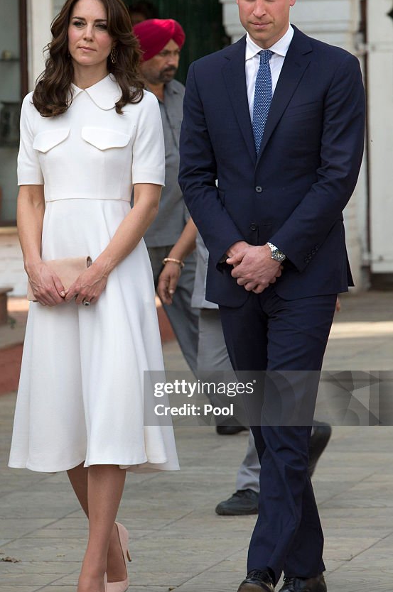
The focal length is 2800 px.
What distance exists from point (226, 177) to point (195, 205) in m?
0.14

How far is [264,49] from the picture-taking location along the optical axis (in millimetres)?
8807

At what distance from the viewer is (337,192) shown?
851 centimetres

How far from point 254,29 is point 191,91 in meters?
0.41

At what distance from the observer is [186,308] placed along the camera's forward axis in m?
15.1

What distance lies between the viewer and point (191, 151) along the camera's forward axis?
8981 millimetres

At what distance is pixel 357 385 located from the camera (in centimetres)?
1441

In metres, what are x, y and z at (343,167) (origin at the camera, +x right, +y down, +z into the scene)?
(0.45, -0.39, 8.51)

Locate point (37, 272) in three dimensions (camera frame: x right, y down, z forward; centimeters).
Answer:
(-51, -8, 895)

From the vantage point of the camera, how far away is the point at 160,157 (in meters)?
9.16

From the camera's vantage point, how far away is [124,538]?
9.42m

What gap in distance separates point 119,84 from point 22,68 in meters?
14.2

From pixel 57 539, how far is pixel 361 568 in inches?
60.3

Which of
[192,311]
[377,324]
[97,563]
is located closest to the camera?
[97,563]

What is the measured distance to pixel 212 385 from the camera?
1337cm

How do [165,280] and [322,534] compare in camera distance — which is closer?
[322,534]

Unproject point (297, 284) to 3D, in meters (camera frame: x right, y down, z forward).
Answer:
(0.31, -0.03, 8.60)

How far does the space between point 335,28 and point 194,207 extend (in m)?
17.5

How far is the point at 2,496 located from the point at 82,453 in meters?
3.36

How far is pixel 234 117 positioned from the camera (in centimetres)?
873

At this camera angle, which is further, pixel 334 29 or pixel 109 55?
pixel 334 29

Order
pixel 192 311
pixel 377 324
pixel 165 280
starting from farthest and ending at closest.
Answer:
1. pixel 377 324
2. pixel 192 311
3. pixel 165 280

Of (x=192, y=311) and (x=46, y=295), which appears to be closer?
(x=46, y=295)
